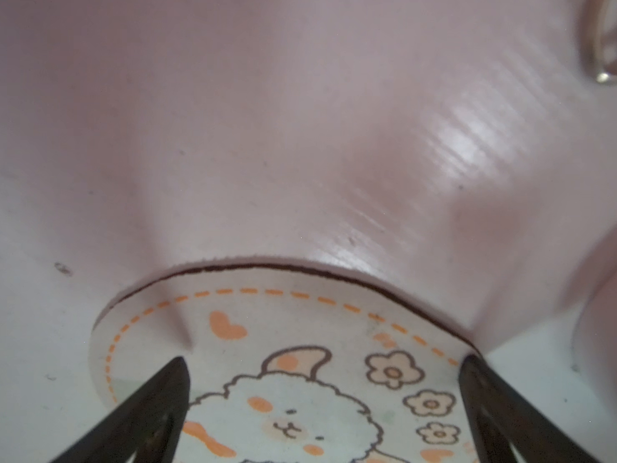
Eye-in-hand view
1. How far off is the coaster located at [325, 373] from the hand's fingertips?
0.9cm
